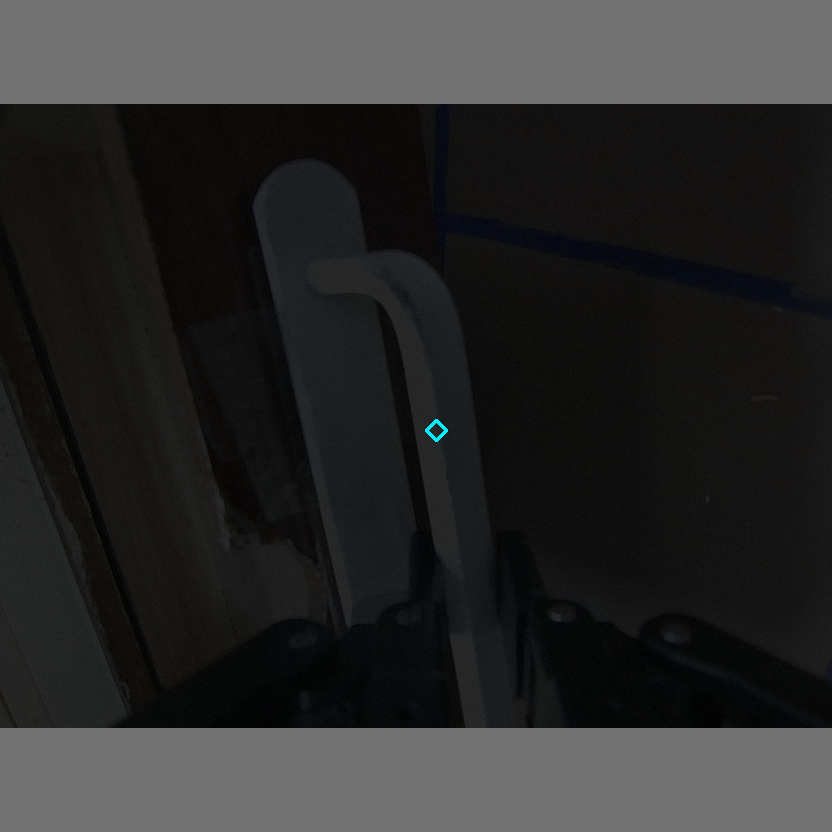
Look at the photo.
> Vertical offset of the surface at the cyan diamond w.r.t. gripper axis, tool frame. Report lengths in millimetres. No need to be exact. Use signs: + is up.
+41
